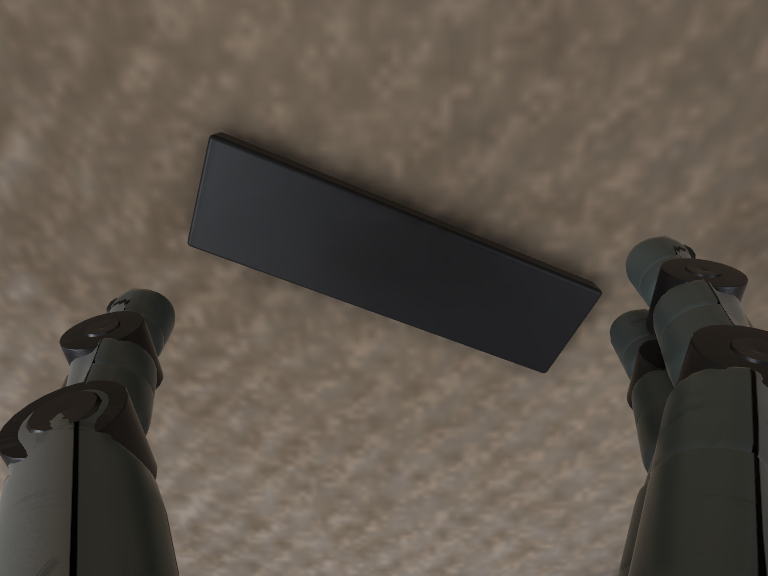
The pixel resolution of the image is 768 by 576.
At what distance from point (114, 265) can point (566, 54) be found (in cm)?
21.6

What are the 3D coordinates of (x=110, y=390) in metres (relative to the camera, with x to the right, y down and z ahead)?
(-0.053, 0.020, 0.082)

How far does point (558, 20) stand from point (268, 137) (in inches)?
4.68

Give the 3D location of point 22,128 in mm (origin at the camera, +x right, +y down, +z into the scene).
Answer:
(-150, -66, 176)

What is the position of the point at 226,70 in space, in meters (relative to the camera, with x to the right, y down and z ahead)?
(-0.061, -0.084, 0.165)

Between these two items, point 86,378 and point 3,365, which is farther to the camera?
point 3,365

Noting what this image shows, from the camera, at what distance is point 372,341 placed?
0.218 meters

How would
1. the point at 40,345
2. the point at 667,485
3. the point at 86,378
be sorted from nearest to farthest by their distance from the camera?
the point at 667,485
the point at 86,378
the point at 40,345

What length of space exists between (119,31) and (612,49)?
18.5 cm

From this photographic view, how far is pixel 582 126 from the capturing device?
171mm

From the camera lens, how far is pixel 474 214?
0.188 meters

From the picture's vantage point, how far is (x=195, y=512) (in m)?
0.279

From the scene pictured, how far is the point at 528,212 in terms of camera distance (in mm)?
187

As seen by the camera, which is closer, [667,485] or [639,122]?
[667,485]

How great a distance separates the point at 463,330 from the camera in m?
0.200

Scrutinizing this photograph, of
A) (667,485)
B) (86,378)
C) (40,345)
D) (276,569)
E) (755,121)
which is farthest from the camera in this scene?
(276,569)

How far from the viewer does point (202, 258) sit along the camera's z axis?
200 mm

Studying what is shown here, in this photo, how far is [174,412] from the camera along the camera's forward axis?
0.793 feet

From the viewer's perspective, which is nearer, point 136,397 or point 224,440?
point 136,397

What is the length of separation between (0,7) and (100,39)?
1.42 inches

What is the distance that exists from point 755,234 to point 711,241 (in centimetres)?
1.9

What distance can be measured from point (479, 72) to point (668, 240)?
3.73 inches

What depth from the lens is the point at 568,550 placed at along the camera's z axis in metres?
0.289
